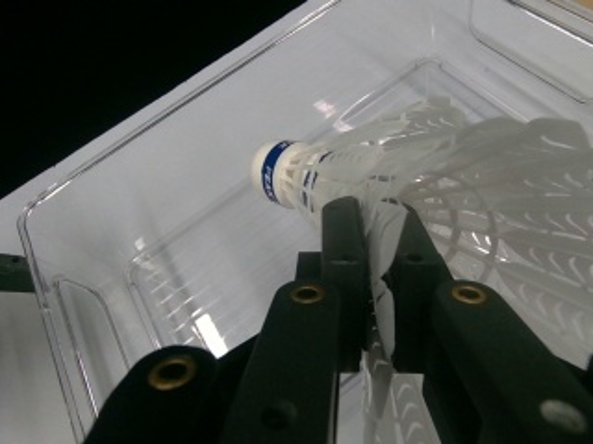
Query: Distance of the point at (x=88, y=298) from the lens?
Result: 269 mm.
Query: Work out how far the point at (x=249, y=283) is from the camera's viewpoint.
Result: 237 mm.
Query: Which one is more in the foreground, the point at (x=78, y=115) or the point at (x=380, y=234)?
Result: The point at (x=380, y=234).
Query: Straight-line distance, the point at (x=238, y=165) to the point at (x=380, y=234)?
Result: 203 mm.
Query: How much more distant from the viewpoint is the point at (x=238, y=165) than the point at (x=258, y=317)?
Result: 58 mm.
Query: Work out how far the point at (x=336, y=267) is from the camera's viewpoint.
Result: 80 mm.
Query: Length of the straight line joining the point at (x=258, y=317) and the point at (x=88, y=298)?
Result: 120 mm.
